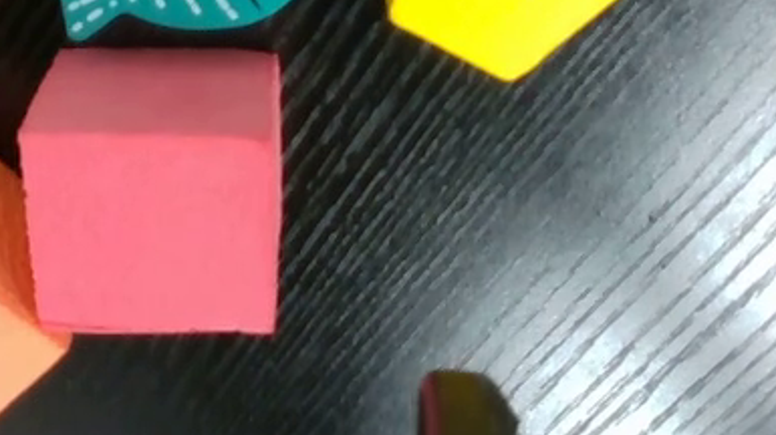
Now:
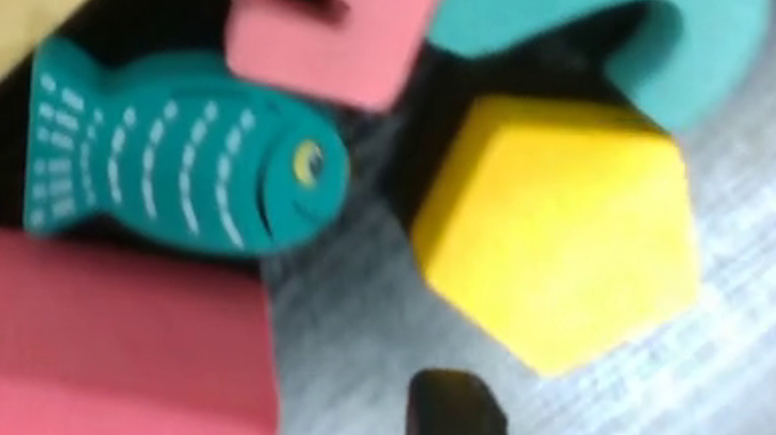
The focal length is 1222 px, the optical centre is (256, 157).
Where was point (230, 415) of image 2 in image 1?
[235, 138]
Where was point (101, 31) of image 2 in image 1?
out of view
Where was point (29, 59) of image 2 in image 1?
out of view
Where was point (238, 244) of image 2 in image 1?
[235, 18]
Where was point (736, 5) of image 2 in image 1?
out of view
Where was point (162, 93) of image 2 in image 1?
out of view
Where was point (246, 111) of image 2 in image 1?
out of view
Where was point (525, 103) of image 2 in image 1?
out of view
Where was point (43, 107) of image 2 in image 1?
out of view
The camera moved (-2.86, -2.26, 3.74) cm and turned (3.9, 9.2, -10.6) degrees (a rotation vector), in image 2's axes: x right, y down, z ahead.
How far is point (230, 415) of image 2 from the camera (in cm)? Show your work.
Match in image 1: (235, 138)
Lens distortion: small
Corrected for the turn = (235, 138) rotated by (-3.9, -9.2, 10.6) degrees = (34, 199)
Shift in y = 199 - 415 = -216 px
Pixels from centre = 199 - 157 = 42 px
Depth = (focal length * move down - pixels from centre * move ahead) / shift = (1222 * (-2.26) - 42 * 3.74) / (-216) = (-2761.72 - 157.08) / (-216) = -2918.8 / (-216) = 13.5 cm
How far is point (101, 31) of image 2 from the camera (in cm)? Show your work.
Match in image 1: out of view, so can't triangulate
Depth by eye ≈ 15.4 cm
